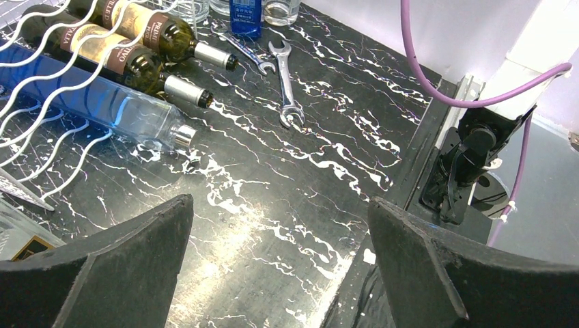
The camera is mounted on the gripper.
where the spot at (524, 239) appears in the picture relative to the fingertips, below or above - below
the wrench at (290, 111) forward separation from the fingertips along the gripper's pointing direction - 324 mm
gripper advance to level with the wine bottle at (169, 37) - 385 mm
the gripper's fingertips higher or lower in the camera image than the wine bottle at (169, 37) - lower
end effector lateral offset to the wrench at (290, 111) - 13 mm right
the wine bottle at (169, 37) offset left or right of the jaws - 185 mm left
